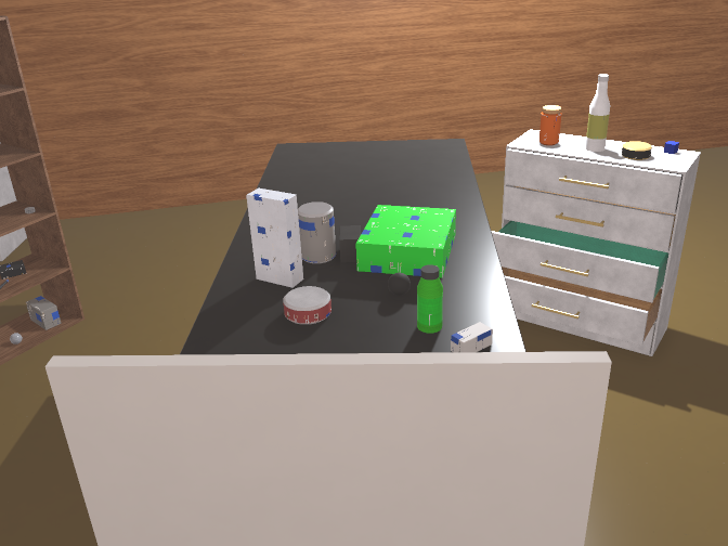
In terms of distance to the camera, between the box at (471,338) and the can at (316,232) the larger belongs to the can.
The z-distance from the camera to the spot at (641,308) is 236 cm.
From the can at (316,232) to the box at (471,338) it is 43 cm.
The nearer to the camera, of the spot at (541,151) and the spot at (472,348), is the spot at (472,348).
